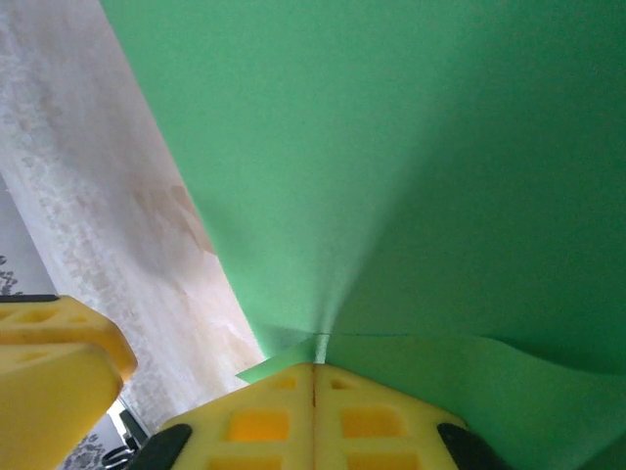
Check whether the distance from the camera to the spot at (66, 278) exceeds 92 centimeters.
No.

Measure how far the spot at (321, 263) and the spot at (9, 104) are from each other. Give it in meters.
0.288 meters.

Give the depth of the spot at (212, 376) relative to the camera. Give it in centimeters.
16.0 centimeters.

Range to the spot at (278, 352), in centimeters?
10.5 centimeters.

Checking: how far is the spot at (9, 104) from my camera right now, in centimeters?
25.5 centimeters.

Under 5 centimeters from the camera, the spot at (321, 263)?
No.

